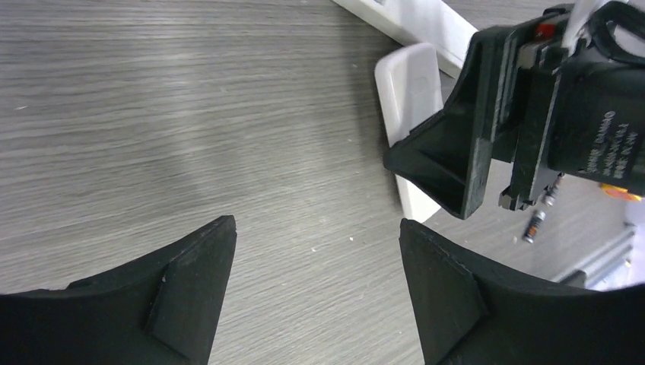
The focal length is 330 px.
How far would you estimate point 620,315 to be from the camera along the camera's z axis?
0.04m

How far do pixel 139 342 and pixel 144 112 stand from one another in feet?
0.45

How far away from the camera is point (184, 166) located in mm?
189

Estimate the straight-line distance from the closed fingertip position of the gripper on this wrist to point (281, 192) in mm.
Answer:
80

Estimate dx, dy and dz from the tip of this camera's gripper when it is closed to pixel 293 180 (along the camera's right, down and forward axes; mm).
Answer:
(-17, -20, 77)

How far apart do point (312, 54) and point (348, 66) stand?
0.097 feet

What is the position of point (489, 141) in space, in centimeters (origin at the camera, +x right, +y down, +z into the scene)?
(8.8, -2.2, 17.3)

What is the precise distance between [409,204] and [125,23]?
0.729 ft

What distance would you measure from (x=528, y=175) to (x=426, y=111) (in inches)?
3.78

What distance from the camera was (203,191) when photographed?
0.20m

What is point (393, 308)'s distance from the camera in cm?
30.6

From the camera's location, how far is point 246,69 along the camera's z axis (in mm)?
197

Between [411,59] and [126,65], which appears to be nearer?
[126,65]

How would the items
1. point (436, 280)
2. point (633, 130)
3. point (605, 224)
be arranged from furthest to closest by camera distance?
point (605, 224)
point (633, 130)
point (436, 280)

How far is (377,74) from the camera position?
0.23 m

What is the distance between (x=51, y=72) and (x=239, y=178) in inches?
4.12

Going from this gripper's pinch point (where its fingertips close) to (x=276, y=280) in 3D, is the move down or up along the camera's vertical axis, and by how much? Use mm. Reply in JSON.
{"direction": "down", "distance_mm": 52}

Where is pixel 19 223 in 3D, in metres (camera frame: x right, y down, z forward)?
(-0.145, 0.019, 0.156)

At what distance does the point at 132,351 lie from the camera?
6.9 centimetres

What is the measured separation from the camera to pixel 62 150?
0.16m

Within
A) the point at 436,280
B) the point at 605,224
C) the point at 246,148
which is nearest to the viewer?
the point at 436,280

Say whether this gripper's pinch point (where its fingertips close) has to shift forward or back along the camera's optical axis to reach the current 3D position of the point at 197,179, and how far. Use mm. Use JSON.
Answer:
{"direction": "forward", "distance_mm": 45}

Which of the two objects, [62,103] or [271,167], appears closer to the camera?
[62,103]

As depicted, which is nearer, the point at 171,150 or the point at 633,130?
the point at 633,130

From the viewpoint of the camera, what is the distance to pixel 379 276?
0.947ft

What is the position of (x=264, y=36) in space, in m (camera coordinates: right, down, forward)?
(-0.035, -0.089, 0.198)

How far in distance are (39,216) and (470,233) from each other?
13.85 inches
